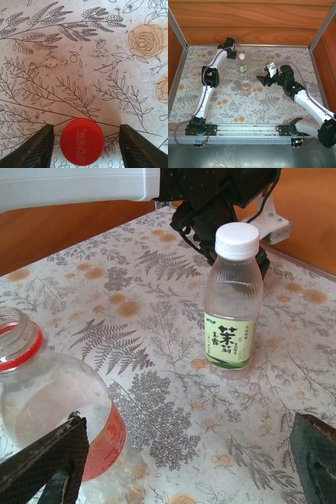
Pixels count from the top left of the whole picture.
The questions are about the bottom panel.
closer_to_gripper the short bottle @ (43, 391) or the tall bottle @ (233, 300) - the short bottle
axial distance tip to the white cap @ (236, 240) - 7.1 inches
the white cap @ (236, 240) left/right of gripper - right
